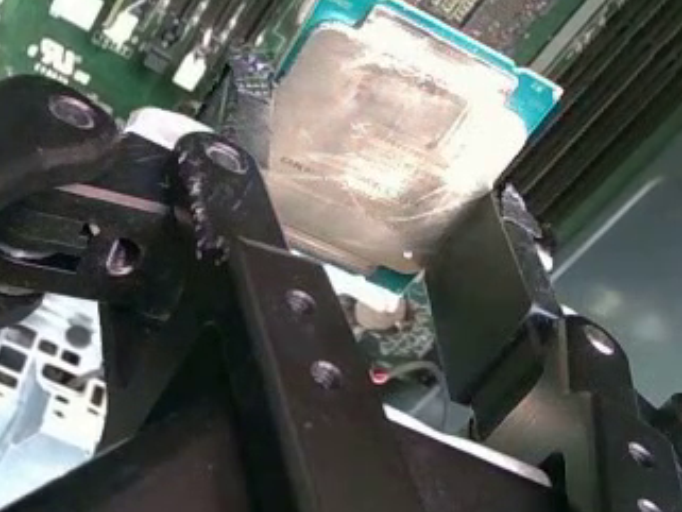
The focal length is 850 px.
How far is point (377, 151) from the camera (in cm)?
14.1
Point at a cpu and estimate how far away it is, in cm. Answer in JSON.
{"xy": [396, 134], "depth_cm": 14.1}
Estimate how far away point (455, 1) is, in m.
0.251
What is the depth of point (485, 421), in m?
0.119
